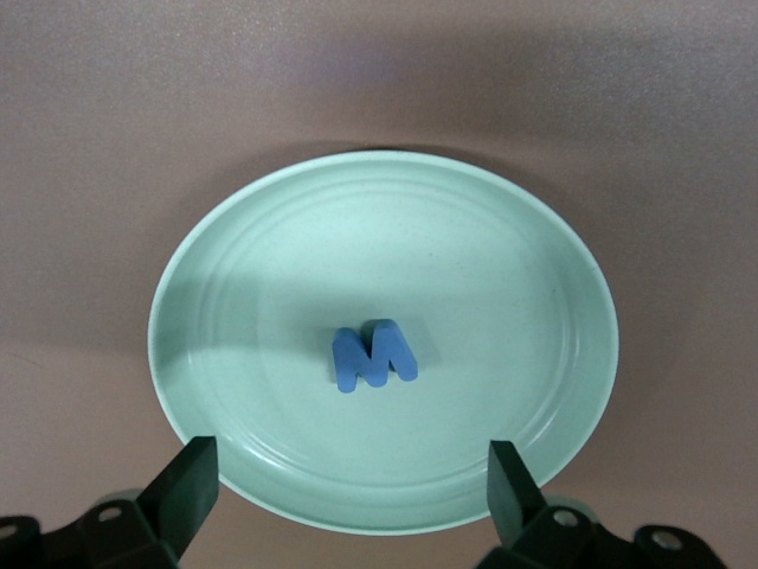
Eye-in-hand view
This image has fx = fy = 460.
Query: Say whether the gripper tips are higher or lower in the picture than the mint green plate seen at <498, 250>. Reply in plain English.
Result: In the picture, the gripper tips appear lower than the mint green plate seen at <498, 250>.
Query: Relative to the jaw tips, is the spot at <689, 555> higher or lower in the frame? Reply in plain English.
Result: In the frame, the spot at <689, 555> appears lower than the jaw tips.
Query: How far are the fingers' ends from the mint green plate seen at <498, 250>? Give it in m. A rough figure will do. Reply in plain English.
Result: Straight-line range from the fingertips to the mint green plate seen at <498, 250>: 0.10 m.
